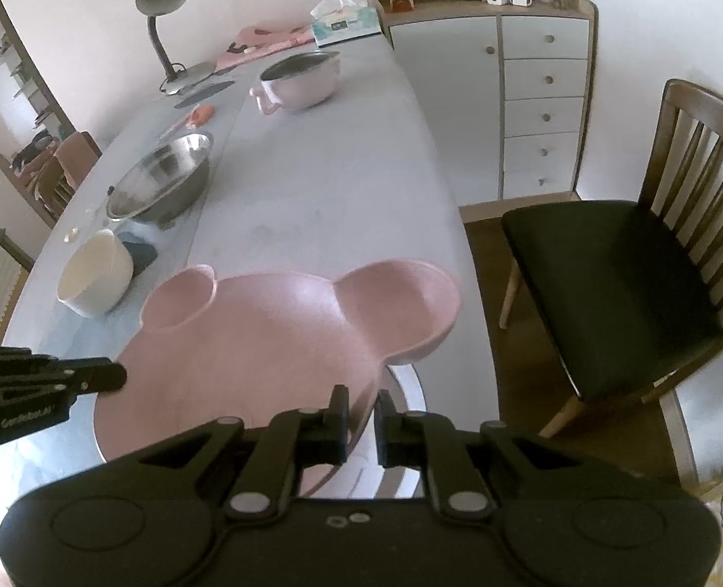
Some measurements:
Is the point at (64,332) farther from the camera than the point at (638,449)? Return a boolean. False
closer one? the point at (80,174) / the point at (343,129) The point at (343,129)
Say the depth of the point at (103,48). 881 millimeters
please estimate depth for the point at (209,177) 501 millimeters
